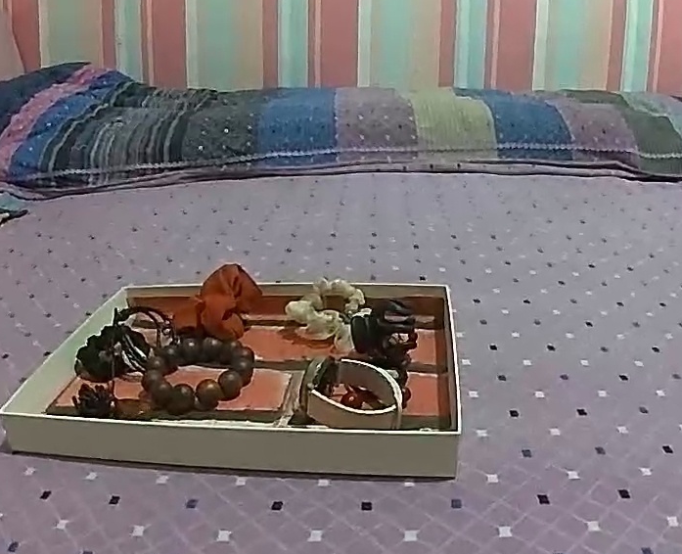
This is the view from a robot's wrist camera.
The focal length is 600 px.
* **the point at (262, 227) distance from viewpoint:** 88.4 cm
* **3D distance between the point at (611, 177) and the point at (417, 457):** 105.7 cm
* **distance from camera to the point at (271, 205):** 101.4 cm
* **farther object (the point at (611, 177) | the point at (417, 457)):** the point at (611, 177)
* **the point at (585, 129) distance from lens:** 124.0 cm
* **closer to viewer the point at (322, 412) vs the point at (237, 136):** the point at (322, 412)
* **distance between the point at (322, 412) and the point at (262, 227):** 52.1 cm
